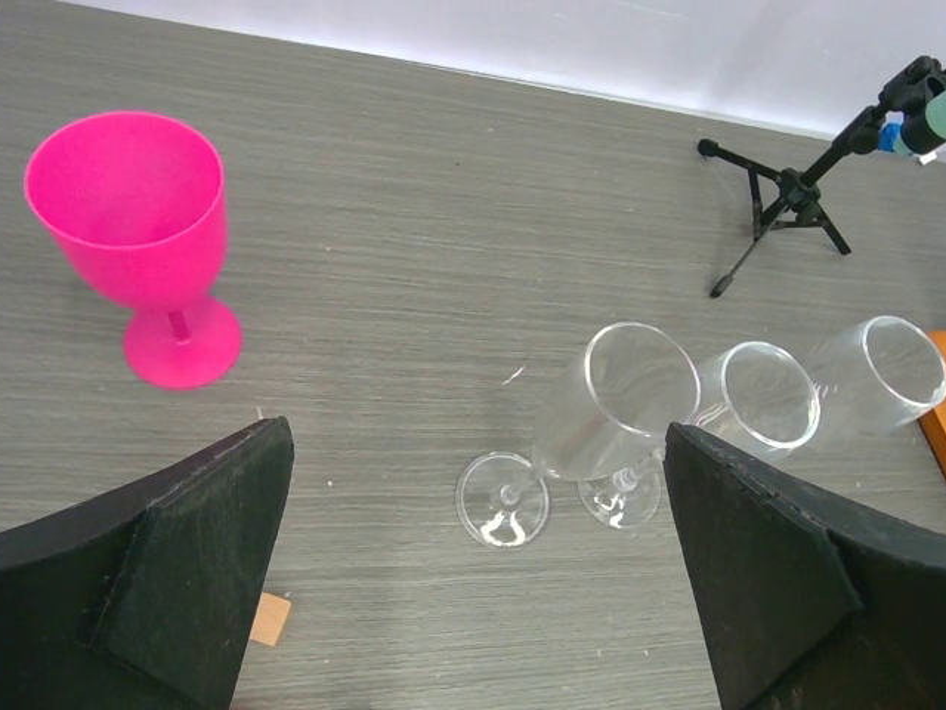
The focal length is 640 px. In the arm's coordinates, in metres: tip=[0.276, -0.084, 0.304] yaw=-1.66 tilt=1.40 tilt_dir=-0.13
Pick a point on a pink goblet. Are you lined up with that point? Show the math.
Pink goblet: at (124, 173)
Going straight down, the gripper lands at: (358, 611)
Gap right in the image ≈ -0.155 m
Gap up in the image ≈ 0.191 m
Image right, in the arm's axes = (cos(yaw), sin(yaw)) = (cos(-1.66), sin(-1.66)) = (-0.089, -0.996)
Image up, in the arm's axes = (-sin(yaw), cos(yaw)) = (0.996, -0.089)
Move = gap right * image right + gap up * image up = -0.155 * (-0.089, -0.996) + 0.191 * (0.996, -0.089) = (0.204, 0.137) m
Target = tip + move = (0.276, -0.084) + (0.204, 0.137) = (0.480, 0.053) m
Distance to move = sqrt(0.204^2 + 0.137^2) = 0.246 m
Lined up (within 0.02 m)? 0.246 >= 0.02, so no
